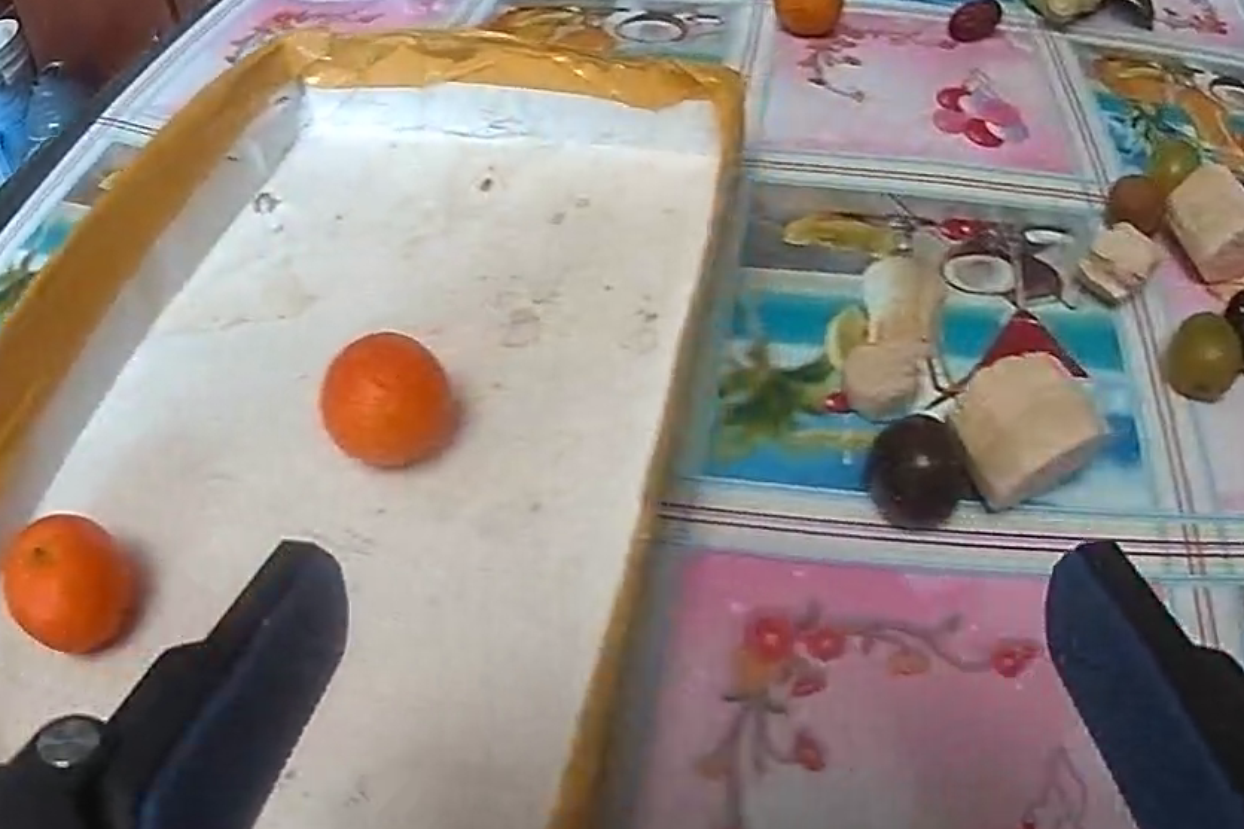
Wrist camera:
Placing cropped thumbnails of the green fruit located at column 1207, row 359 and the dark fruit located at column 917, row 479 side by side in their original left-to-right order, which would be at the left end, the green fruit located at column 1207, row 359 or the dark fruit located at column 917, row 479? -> The dark fruit
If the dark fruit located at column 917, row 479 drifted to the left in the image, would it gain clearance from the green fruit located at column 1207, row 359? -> Yes
